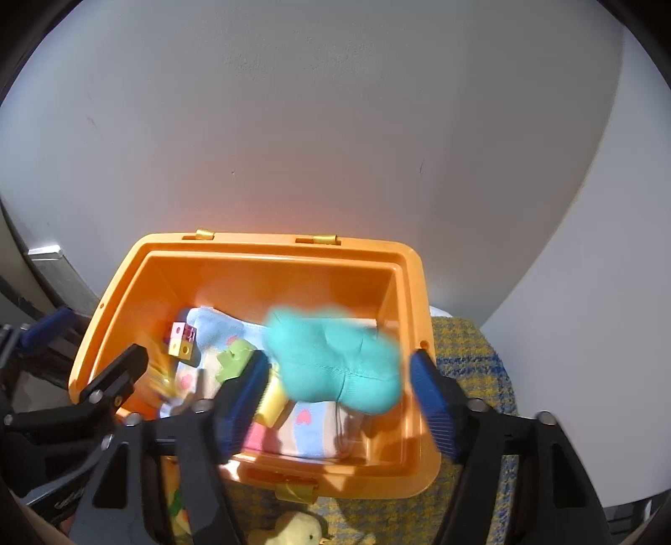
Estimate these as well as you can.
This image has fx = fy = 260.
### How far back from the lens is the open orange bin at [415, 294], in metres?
0.204 metres.

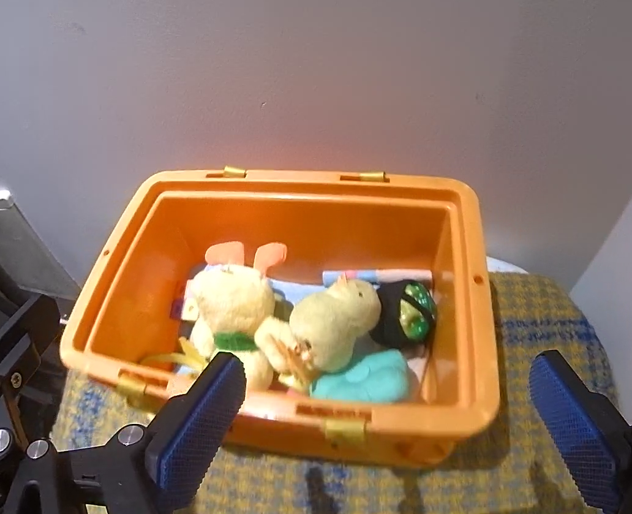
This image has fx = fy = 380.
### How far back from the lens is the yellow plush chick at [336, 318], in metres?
0.290 metres.

